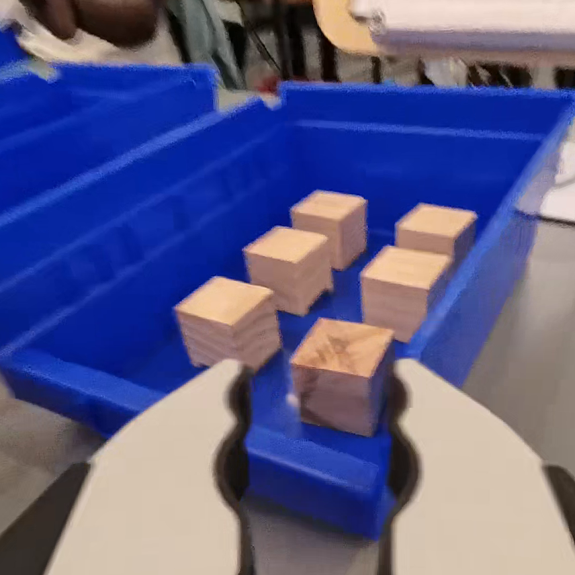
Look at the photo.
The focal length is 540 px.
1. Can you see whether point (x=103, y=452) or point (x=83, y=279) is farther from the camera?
Point (x=83, y=279).
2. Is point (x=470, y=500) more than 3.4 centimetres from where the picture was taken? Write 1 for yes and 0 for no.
1
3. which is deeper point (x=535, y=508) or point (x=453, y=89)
Point (x=453, y=89).
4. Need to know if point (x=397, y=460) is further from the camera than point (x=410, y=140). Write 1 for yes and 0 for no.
0
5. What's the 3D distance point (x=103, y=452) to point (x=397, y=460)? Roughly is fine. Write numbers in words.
Five centimetres.
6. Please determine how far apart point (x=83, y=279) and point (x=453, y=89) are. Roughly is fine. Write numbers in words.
Twenty-six centimetres.
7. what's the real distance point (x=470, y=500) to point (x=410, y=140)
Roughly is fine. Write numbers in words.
Thirty-six centimetres.
